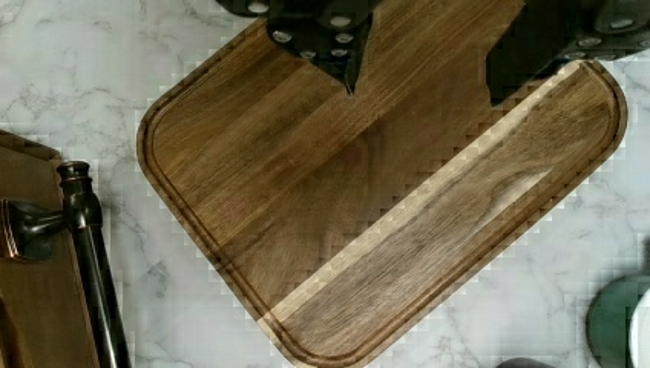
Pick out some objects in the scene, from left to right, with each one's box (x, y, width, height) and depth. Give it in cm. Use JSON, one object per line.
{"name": "wooden cutting board", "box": [138, 0, 489, 366], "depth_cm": 42.7}
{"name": "green and white bowl", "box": [587, 273, 63, 95], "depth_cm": 37.7}

